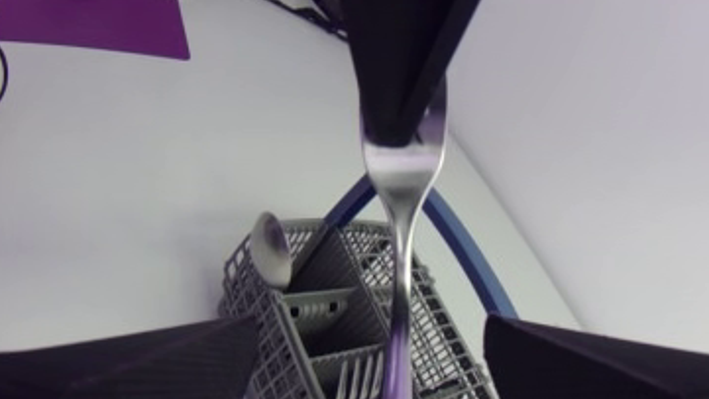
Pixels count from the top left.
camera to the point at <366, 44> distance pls 9.7 cm.
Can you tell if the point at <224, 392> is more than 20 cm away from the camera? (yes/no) No.
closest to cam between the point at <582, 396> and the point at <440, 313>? The point at <582, 396>.
